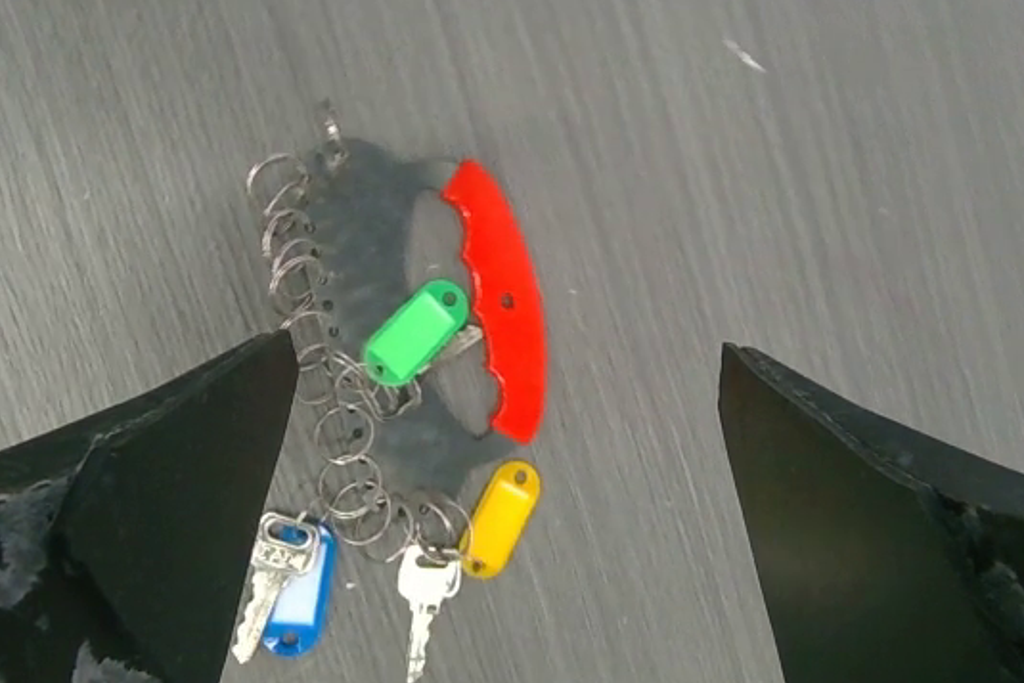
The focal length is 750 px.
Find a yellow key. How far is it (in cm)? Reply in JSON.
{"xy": [506, 504], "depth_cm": 30.4}
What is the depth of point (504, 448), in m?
0.308
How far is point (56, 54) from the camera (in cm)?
25.4
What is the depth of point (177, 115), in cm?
26.7
